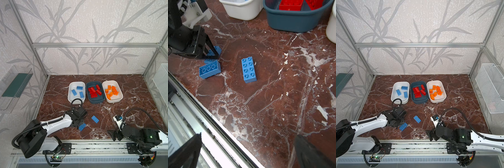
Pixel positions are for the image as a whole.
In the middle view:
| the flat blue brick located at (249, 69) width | 32 mm |
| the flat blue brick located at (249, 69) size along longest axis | 67 mm |
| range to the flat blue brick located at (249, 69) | 253 mm |
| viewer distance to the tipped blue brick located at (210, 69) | 288 mm |
